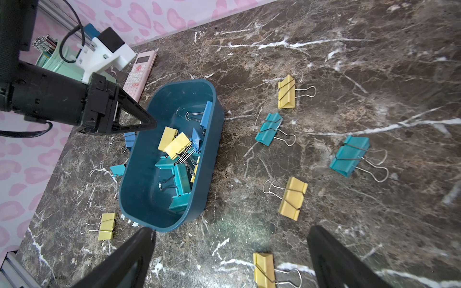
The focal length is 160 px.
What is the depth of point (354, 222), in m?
0.203
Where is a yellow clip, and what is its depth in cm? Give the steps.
Position in the image: (170, 132)
Edge pixels: (163, 151), (172, 128)
Size in pixels = √((172 − 163)² + (151 − 128)²) = 25 px
Actual size ≈ 5.1 cm
Distance from the camera = focal length × actual size / size in pixels = 160 × 5.1 / 25 = 32.6 cm
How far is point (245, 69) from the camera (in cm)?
34.7
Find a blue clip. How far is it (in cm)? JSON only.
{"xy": [353, 150], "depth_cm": 21.3}
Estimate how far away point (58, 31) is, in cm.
58.0
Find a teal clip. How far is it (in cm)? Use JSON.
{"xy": [269, 129], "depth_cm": 26.3}
